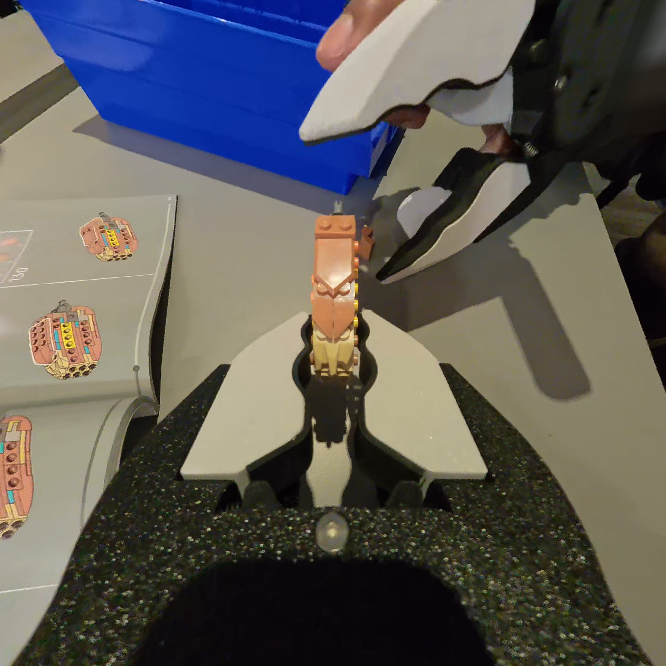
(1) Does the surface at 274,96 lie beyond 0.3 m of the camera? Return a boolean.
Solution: false
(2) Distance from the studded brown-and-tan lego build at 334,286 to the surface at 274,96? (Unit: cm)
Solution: 19.1 cm
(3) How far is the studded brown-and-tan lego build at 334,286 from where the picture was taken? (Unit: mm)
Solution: 108 mm
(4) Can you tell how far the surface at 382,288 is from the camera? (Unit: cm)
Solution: 22.0 cm
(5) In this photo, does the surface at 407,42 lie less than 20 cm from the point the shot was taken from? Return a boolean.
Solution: true
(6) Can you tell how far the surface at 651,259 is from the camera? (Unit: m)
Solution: 0.233 m
